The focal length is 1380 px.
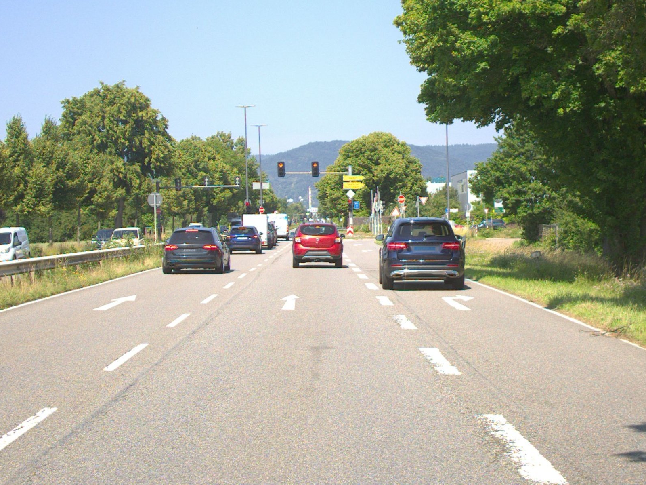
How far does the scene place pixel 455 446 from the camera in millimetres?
9554

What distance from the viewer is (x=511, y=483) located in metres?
8.20

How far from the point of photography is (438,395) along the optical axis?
40.6 feet

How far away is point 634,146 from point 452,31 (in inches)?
205

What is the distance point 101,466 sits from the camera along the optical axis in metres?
8.69

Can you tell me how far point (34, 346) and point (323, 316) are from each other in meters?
6.38

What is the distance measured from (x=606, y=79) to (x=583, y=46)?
294cm

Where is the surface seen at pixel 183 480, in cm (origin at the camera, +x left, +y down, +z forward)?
(84, 141, 829)

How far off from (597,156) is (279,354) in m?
19.9

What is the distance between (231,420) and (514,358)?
19.2 feet

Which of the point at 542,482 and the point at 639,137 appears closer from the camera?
the point at 542,482

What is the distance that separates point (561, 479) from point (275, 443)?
2.16 metres

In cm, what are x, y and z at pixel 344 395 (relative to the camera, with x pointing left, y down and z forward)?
(-19, 135, 1229)

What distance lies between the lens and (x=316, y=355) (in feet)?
52.6

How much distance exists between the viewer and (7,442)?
955 centimetres

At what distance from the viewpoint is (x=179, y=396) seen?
1214 centimetres

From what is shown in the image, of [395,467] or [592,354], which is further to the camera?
[592,354]

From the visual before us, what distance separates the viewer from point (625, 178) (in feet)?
106

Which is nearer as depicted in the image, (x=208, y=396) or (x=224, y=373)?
(x=208, y=396)

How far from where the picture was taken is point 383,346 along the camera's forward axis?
676 inches

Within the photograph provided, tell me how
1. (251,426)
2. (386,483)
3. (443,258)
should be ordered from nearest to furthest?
(386,483) → (251,426) → (443,258)

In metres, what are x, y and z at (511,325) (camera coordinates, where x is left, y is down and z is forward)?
(-2.79, 1.22, 20.46)

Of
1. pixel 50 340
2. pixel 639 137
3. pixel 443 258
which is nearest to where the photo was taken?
pixel 50 340
